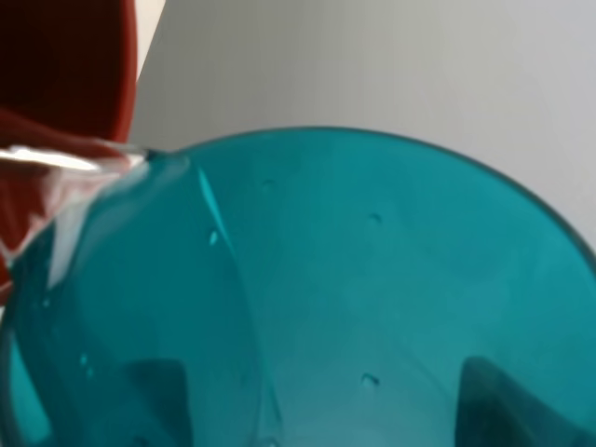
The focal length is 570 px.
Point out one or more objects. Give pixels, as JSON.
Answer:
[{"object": "teal cup", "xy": [307, 298]}]

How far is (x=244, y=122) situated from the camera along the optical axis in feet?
1.250
